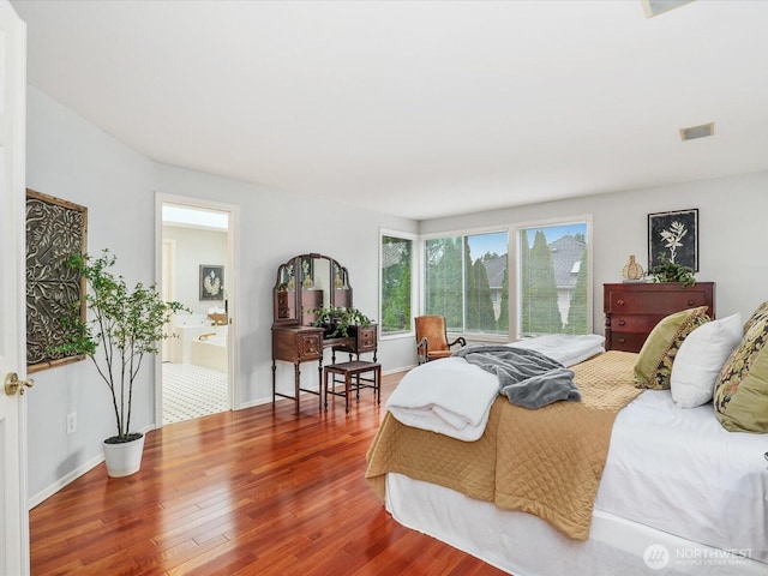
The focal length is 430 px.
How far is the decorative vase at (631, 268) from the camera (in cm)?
456.2
